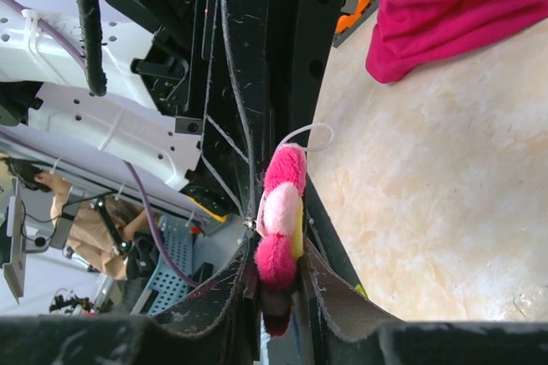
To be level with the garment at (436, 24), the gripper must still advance 27.0 centimetres.
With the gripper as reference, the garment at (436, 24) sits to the right.
